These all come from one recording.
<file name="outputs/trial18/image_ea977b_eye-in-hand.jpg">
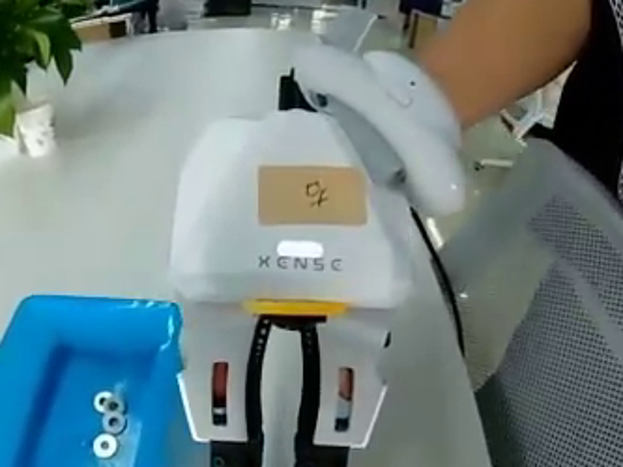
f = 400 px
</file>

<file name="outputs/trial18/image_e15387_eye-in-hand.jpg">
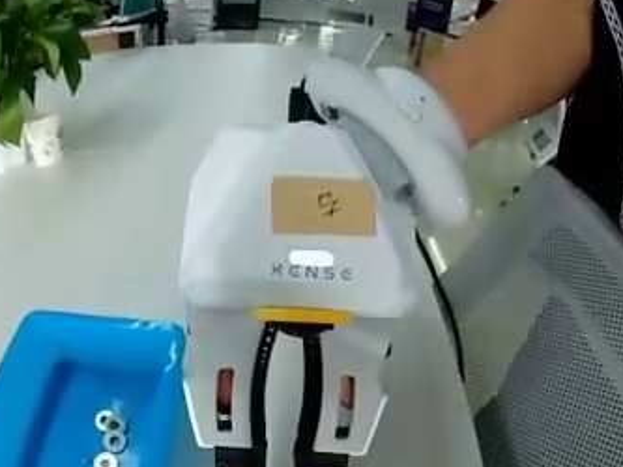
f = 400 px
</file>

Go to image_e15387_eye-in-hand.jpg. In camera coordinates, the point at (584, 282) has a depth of 254 millimeters.
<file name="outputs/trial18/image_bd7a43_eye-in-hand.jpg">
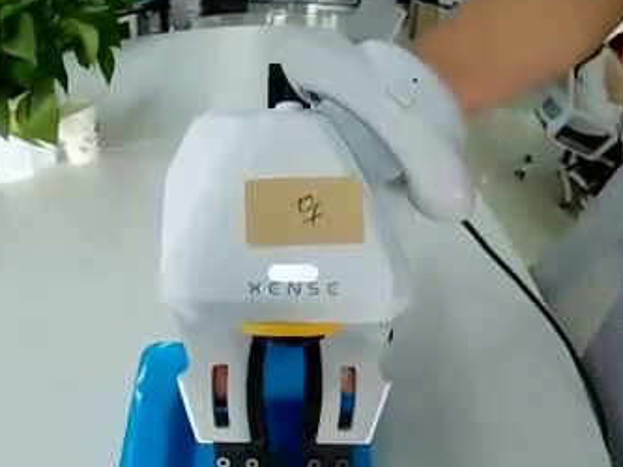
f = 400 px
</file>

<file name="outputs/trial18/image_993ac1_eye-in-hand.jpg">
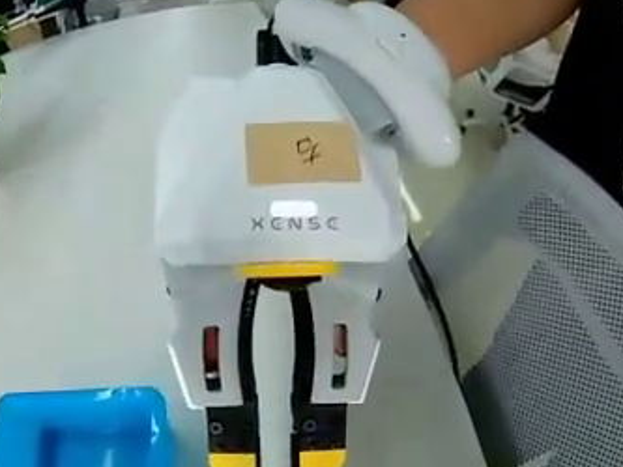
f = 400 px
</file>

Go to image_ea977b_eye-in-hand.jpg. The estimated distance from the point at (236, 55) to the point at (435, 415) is 1064 millimeters.
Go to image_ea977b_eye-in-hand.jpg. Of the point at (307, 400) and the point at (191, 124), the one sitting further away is the point at (191, 124).
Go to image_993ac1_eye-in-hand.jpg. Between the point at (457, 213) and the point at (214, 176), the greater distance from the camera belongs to the point at (457, 213).
